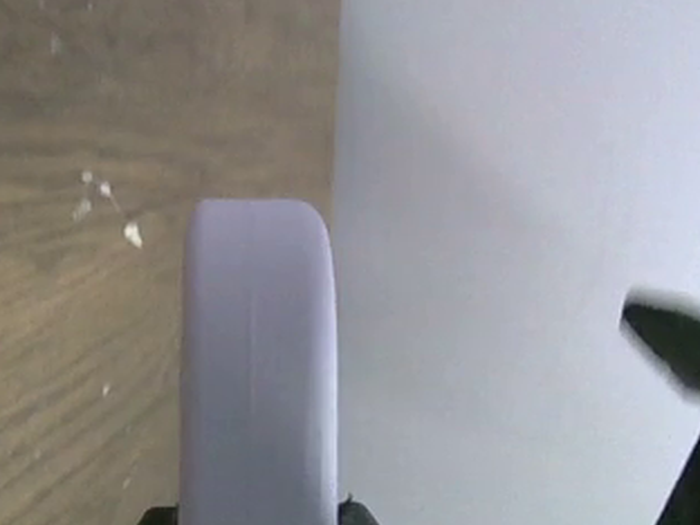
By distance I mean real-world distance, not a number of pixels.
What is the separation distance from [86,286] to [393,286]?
1.708 ft

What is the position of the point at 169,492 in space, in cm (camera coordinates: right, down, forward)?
(-9.7, 12.3, 46.8)

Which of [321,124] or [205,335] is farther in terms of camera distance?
[321,124]

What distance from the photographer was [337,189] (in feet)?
2.766

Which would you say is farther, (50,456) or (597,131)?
(597,131)

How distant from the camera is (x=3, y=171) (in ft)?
0.935

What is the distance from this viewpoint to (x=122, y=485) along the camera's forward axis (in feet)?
1.333

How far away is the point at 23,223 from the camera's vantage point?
0.987 ft

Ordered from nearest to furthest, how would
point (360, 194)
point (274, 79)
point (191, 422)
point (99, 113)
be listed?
point (191, 422)
point (99, 113)
point (274, 79)
point (360, 194)

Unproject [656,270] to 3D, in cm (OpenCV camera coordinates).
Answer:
(26.6, 0.6, 80.6)

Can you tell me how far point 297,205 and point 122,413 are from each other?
34.4 cm

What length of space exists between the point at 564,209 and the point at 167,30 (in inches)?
19.41

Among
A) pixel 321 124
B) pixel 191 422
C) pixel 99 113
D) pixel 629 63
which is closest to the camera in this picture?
pixel 191 422

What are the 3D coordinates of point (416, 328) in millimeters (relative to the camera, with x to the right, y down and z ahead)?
(61, 63, 856)

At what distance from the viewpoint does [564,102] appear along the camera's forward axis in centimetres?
79.3

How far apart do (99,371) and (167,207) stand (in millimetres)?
93

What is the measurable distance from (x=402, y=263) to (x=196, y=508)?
2.556 feet

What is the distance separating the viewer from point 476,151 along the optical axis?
814 mm

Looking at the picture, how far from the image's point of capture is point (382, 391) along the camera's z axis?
34.52 inches

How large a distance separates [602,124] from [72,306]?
573 mm

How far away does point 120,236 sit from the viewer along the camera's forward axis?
0.377m

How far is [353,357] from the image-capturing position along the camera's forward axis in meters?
0.875

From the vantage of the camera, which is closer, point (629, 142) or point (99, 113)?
point (99, 113)
